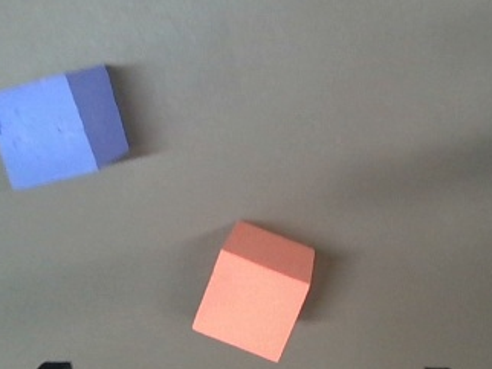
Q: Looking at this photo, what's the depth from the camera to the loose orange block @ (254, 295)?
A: ~36.8 centimeters
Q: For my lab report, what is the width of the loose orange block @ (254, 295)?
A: ~6.1 centimeters
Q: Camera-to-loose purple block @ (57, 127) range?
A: ~35.7 centimeters
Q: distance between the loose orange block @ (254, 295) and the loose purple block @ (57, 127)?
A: ~15.8 centimeters
